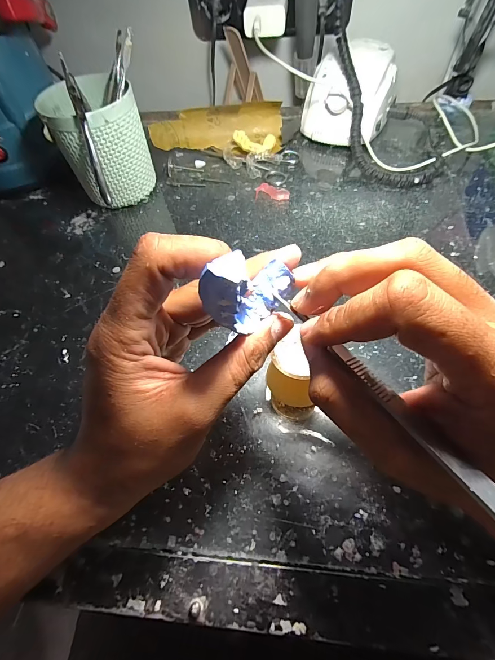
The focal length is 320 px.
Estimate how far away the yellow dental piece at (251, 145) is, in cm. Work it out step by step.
Opposite edges: (232, 140), (275, 145)
Real size ≈ 5.9 cm
Size in the image = √((275 − 232)² + (145 − 140)²) = 43 px
Distance = focal length × real size / size in the image = 320 × 5.9 / 43 = 43.9 cm
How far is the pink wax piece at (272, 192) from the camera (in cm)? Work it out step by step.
Opposite edges: (255, 189), (289, 195)
Real size ≈ 4.3 cm
Size in the image = √((289 − 255)² + (195 − 189)²) = 35 px
Distance = focal length × real size / size in the image = 320 × 4.3 / 35 = 39.3 cm
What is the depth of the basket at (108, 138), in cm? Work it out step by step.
Opposite edges: (77, 76), (114, 208)
Real size ≈ 16.2 cm
Size in the image = √((114 − 77)² + (208 − 76)²) = 137 px
Distance = focal length × real size / size in the image = 320 × 16.2 / 137 = 37.8 cm
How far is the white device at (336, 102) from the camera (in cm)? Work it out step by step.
Opposite edges: (349, 42), (348, 146)
Real size ≈ 14.1 cm
Size in the image = √((349 − 348)² + (146 − 42)²) = 104 px
Distance = focal length × real size / size in the image = 320 × 14.1 / 104 = 43.4 cm
